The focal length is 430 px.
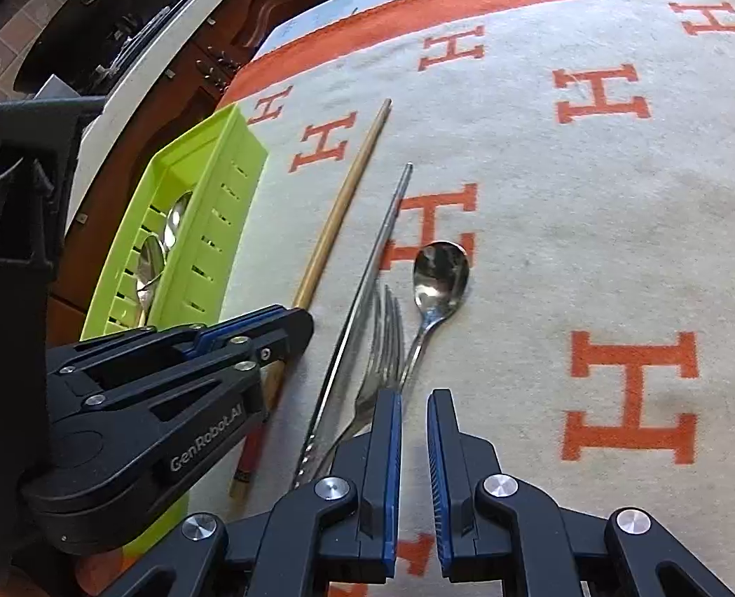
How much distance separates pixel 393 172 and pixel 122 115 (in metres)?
0.411

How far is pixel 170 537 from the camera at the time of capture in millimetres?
65

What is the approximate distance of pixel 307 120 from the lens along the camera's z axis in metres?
0.301

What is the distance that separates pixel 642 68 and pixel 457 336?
0.566ft

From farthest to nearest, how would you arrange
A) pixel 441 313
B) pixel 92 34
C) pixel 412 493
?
pixel 92 34 → pixel 441 313 → pixel 412 493

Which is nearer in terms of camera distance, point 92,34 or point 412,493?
point 412,493

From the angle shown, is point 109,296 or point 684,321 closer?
point 684,321

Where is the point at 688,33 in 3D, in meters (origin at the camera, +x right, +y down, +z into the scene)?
(0.177, -0.153, 0.158)

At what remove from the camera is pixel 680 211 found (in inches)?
5.23

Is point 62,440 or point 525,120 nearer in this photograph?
point 62,440

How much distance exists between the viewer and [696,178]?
13.3 cm

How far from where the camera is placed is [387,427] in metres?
0.103

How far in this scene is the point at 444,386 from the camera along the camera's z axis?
0.524 feet

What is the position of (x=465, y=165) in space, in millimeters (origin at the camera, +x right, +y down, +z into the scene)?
(47, -65, 200)

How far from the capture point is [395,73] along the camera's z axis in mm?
271

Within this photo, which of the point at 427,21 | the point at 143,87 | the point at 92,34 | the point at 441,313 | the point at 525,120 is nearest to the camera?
the point at 441,313

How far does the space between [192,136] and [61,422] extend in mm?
281

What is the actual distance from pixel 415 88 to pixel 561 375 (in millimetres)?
200

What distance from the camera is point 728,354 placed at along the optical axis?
105mm

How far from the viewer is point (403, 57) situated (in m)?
0.275

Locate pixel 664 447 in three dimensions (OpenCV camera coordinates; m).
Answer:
(0.094, 0.048, 0.107)

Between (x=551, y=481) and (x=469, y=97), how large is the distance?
20.1cm

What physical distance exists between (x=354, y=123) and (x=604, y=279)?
0.191m
